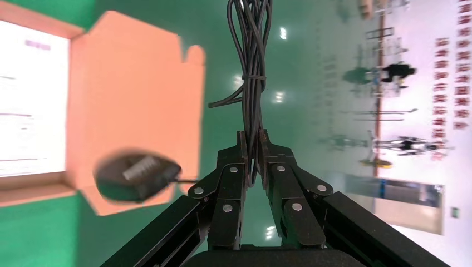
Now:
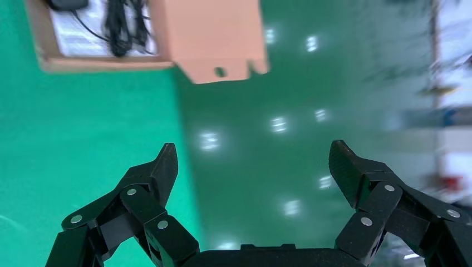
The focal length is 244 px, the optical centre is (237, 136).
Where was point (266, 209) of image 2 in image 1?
out of view
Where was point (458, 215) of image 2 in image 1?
on the gripper
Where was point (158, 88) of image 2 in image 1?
[47, 218]
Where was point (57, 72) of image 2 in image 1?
out of view
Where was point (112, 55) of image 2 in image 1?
out of view
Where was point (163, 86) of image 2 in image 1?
[55, 214]
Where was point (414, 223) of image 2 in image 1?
on the gripper
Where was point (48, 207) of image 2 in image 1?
out of view
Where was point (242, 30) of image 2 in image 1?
[174, 149]
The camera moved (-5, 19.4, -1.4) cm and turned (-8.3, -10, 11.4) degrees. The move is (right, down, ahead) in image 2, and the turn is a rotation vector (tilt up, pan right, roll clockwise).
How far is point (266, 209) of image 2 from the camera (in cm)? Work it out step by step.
Match in image 1: out of view, so can't triangulate
Depth by eye ≈ 62.2 cm
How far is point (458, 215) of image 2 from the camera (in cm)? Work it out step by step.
Match in image 1: it moves with the camera, so can't triangulate
Depth by eye ≈ 8.7 cm
